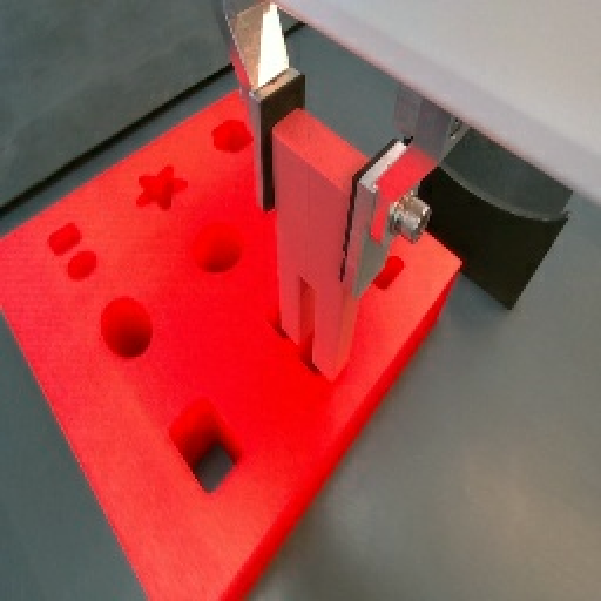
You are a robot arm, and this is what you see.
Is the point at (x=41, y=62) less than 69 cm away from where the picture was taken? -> Yes
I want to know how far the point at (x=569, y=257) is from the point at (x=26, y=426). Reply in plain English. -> Somewhere around 43.5 cm.
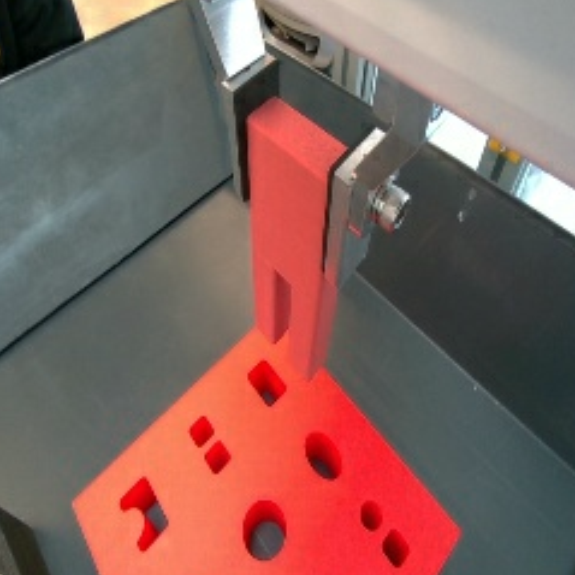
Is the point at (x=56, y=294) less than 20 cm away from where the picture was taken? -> No
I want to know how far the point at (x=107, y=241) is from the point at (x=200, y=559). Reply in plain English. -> Somewhere around 33.4 cm.
